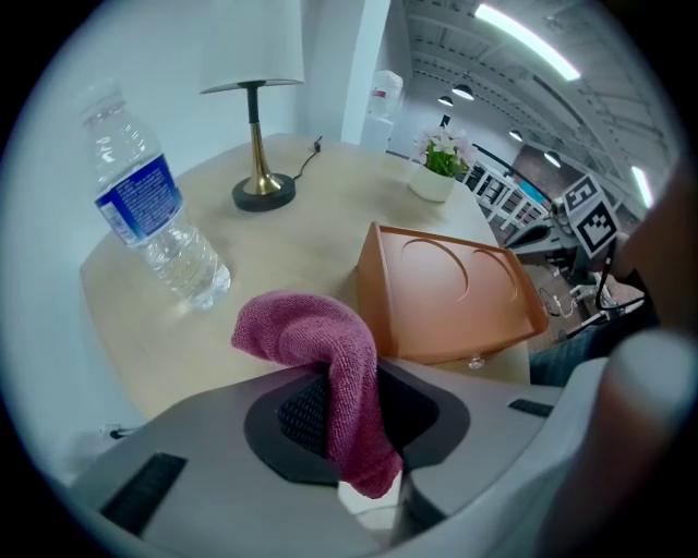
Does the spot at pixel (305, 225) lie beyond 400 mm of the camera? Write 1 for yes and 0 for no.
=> 0
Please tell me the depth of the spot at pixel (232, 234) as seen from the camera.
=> 234 mm
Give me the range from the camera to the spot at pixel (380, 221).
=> 312 mm
